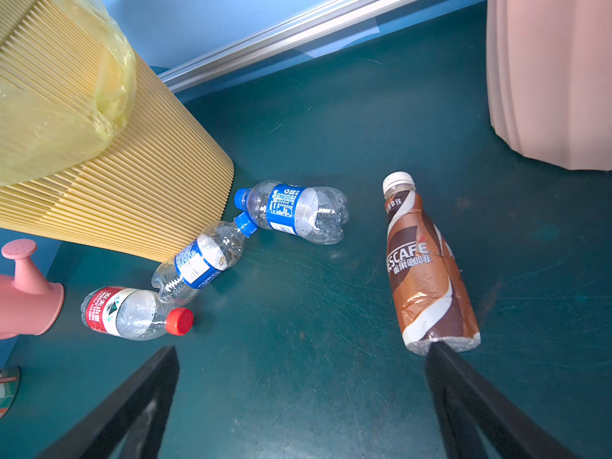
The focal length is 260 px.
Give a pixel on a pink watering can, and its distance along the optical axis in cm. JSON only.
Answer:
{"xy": [3, 297], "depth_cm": 42.4}

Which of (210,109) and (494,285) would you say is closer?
(494,285)

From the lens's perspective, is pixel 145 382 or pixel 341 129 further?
pixel 341 129

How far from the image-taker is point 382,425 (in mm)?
247

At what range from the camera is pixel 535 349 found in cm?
22.4

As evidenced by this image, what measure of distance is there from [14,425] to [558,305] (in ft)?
2.559

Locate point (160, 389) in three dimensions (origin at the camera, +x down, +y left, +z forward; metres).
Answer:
(0.049, 0.049, 0.087)

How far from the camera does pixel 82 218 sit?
0.250 metres

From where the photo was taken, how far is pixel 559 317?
22.5 centimetres

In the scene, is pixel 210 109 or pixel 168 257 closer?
pixel 168 257

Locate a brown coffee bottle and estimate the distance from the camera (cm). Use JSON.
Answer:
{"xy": [424, 270], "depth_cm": 22.0}

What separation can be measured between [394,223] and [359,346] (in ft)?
0.399

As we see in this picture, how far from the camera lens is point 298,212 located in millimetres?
289

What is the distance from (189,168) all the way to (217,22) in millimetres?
263

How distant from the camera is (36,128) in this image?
180mm

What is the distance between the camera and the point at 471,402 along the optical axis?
78 millimetres

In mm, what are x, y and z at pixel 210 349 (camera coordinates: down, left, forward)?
(145, 126, 341)

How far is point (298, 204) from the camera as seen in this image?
0.953 feet

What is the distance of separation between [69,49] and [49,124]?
2.70 inches
